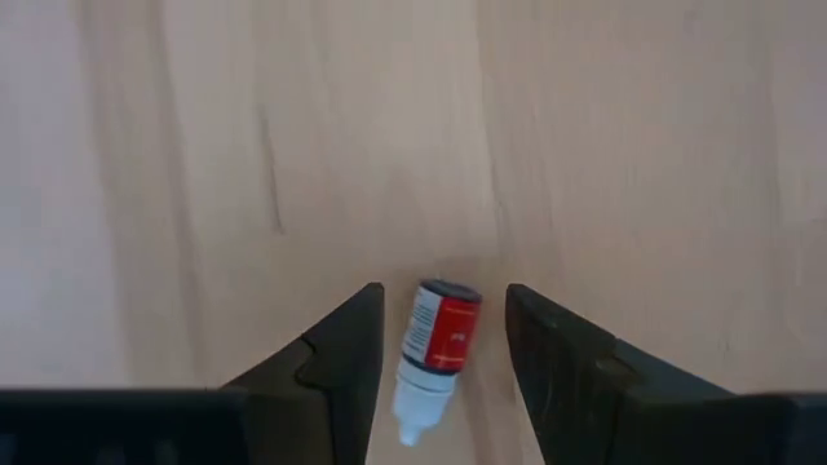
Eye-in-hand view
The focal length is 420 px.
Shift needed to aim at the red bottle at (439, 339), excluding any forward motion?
Left 3 millimetres, down 11 millimetres
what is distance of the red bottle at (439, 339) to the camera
112 millimetres
